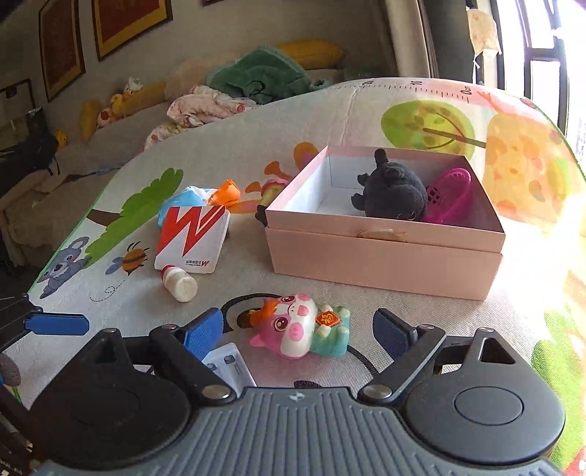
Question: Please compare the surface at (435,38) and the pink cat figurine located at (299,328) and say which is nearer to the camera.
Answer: pink cat figurine located at (299,328)

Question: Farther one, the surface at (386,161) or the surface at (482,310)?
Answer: surface at (386,161)

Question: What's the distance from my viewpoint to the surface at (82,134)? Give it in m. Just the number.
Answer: 1.239

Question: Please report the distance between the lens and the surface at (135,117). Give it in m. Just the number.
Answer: 1.188

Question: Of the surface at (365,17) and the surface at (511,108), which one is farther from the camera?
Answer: surface at (365,17)

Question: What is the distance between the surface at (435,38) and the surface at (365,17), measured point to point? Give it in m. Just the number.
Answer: 0.398

